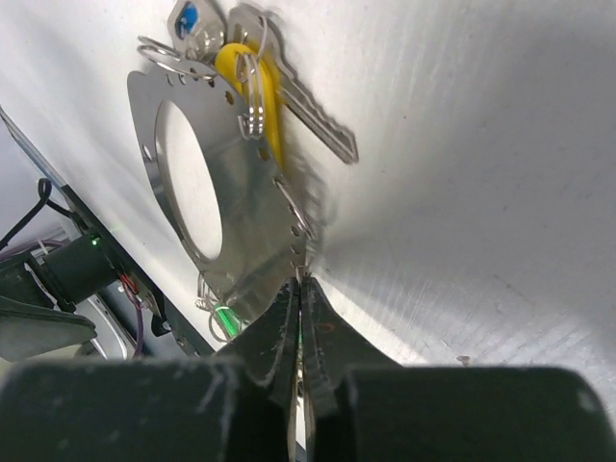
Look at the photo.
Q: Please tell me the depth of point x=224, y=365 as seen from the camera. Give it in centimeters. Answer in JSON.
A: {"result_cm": 3.4}
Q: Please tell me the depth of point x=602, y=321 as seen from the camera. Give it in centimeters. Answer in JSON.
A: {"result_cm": 8.6}
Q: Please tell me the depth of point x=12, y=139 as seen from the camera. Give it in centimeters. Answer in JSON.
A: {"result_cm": 62.8}
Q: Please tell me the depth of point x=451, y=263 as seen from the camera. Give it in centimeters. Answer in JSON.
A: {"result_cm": 10.7}
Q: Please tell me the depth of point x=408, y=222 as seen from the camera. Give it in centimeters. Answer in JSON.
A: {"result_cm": 11.1}
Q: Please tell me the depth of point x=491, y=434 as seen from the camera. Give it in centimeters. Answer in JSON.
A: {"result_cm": 3.0}
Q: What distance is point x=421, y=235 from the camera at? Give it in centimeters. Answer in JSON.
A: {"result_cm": 11.0}
